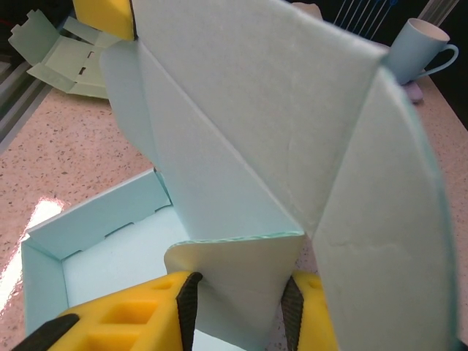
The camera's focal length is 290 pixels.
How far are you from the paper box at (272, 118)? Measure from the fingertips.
Distance is 0.056 m.
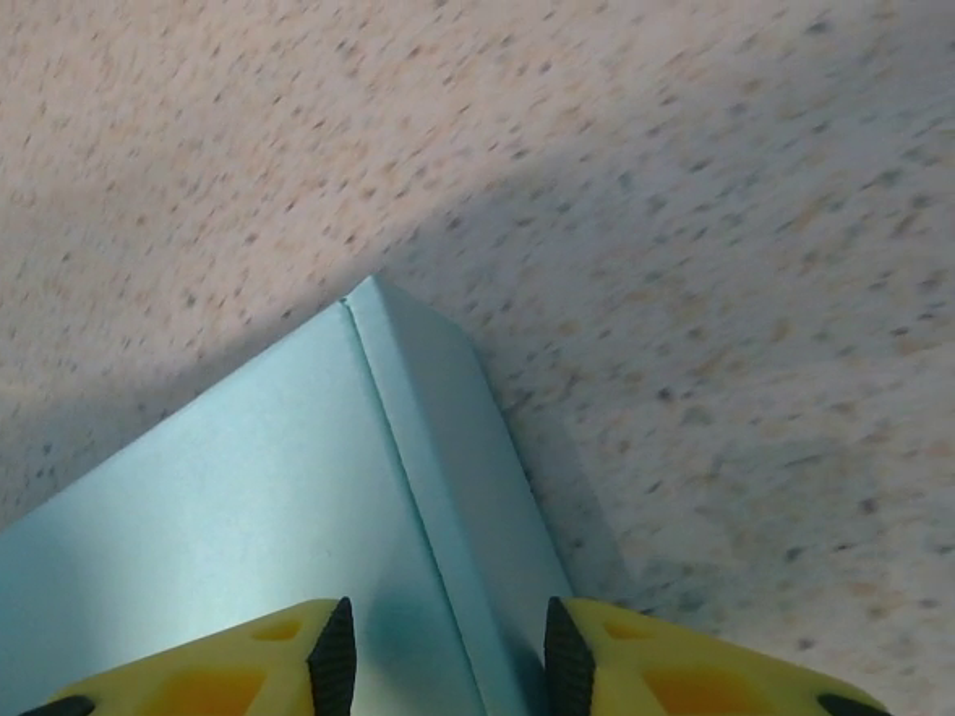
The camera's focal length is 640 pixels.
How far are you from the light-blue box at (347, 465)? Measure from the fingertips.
Distance is 0.030 m.
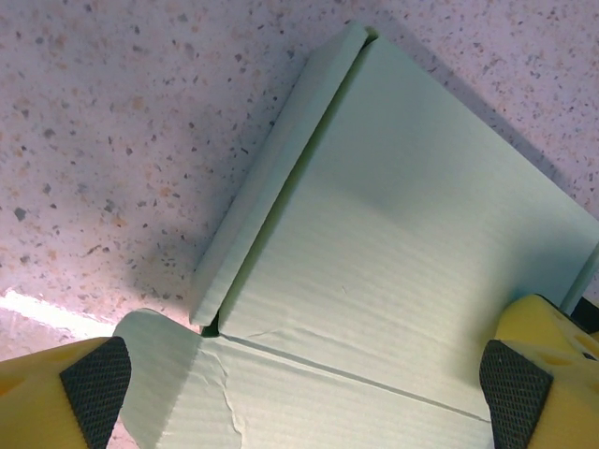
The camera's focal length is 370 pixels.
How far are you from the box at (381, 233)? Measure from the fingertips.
Distance is 0.051 m.
